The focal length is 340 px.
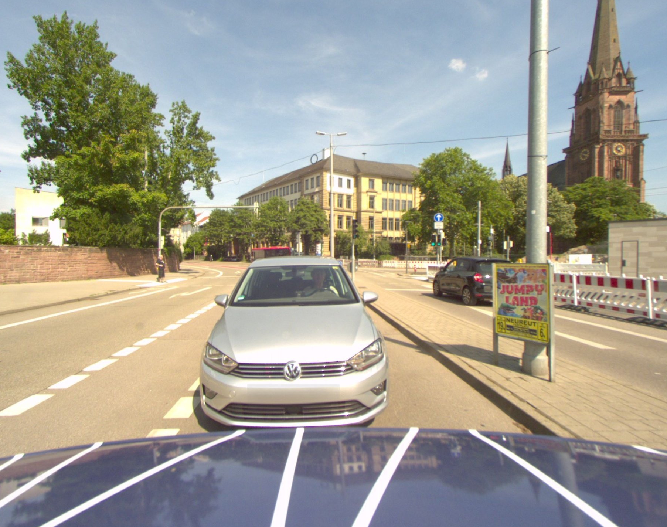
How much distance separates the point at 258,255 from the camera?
54.4m

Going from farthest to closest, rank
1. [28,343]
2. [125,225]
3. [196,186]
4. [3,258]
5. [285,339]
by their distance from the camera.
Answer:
[196,186] > [125,225] > [3,258] > [28,343] > [285,339]

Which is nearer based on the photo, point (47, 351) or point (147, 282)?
point (47, 351)

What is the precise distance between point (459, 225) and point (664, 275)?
56630 millimetres

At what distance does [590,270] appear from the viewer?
19.0m

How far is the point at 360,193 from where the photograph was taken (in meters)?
73.8

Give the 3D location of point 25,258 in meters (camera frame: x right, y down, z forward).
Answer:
(-18.21, -0.31, 18.08)

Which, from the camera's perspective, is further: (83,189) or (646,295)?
(83,189)

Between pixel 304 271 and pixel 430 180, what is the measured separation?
60.2 metres

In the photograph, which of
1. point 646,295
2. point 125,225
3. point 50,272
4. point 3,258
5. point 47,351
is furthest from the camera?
point 125,225

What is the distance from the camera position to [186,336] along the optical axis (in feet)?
23.6

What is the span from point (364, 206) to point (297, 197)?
617 inches

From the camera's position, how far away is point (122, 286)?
18.9 meters

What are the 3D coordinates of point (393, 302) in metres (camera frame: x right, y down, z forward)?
(1.88, 1.25, 11.24)

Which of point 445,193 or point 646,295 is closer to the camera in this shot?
point 646,295

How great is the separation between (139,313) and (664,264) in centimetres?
1776

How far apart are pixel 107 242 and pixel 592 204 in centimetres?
8951

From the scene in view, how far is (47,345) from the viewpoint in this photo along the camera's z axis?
248 inches

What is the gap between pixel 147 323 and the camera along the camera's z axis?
857cm

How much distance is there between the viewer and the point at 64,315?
994 cm

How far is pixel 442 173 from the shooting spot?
62285mm

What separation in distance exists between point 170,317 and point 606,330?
11.0m

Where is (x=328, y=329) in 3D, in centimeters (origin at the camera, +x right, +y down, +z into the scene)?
(-7, 64, 328)
